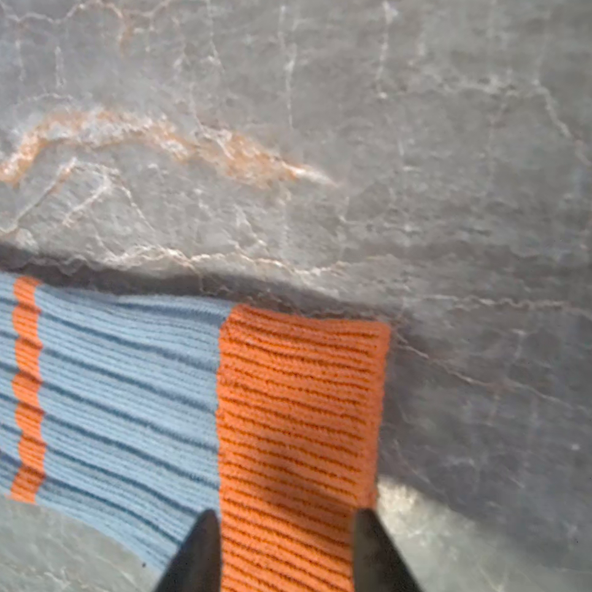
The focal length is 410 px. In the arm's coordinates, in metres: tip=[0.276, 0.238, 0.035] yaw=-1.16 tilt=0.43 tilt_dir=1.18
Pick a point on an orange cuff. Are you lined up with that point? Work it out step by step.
Orange cuff: at (296, 403)
Spot straight below the gripper: (298, 507)
Offset right in the picture ≈ -0.002 m
Offset up in the picture ≈ 0.026 m
Picture right, in the arm's axes = (cos(yaw), sin(yaw)) = (cos(-1.16), sin(-1.16)) = (0.399, -0.917)
Picture up, in the arm's axes = (-sin(yaw), cos(yaw)) = (0.917, 0.399)
Move = offset right × picture right + offset up × picture up = -0.002 × (0.399, -0.917) + 0.026 × (0.917, 0.399) = (0.023, 0.012) m
Target = tip + move = (0.276, 0.238) + (0.023, 0.012) = (0.299, 0.250) m
Length of the move = √(0.023² + 0.012²) = 0.026 m
Lined up (within 0.02 m)? 0.026 ≥ 0.02, so no
